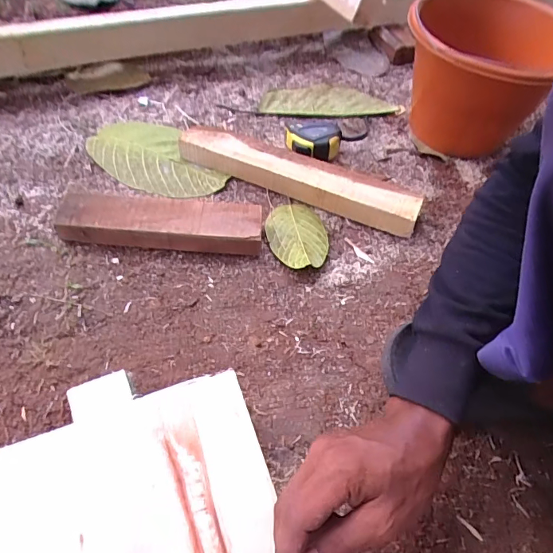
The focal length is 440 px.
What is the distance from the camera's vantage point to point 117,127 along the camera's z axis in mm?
698

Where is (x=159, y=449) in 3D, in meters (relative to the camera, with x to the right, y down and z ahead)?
(-0.099, 0.147, 0.376)

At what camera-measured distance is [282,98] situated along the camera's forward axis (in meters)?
0.765

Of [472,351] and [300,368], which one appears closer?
[472,351]

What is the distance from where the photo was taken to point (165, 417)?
393 mm

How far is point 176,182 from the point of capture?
0.632 m

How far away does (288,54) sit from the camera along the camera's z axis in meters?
0.891

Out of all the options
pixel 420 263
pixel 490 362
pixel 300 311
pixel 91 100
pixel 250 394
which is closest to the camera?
pixel 490 362

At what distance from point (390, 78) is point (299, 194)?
41.7 centimetres

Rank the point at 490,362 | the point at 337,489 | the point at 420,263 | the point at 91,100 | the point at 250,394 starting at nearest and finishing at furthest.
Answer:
the point at 337,489 → the point at 490,362 → the point at 250,394 → the point at 420,263 → the point at 91,100

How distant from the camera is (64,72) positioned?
76.1 cm

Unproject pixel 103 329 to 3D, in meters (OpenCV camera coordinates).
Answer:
(-0.194, 0.059, 0.496)

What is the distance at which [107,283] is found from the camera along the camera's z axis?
1.737 ft

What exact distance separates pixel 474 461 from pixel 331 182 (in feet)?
1.229

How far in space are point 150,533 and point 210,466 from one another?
6.4cm

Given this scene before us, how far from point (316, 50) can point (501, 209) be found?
2.367 ft

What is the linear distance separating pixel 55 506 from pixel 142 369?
5.89 inches

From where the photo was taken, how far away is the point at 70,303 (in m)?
0.510

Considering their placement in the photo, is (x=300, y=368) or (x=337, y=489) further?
(x=300, y=368)

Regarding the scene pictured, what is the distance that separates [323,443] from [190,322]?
25.0cm

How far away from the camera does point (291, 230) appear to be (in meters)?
0.581

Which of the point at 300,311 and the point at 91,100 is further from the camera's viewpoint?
the point at 91,100

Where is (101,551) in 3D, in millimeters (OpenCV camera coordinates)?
(-131, 206, 331)
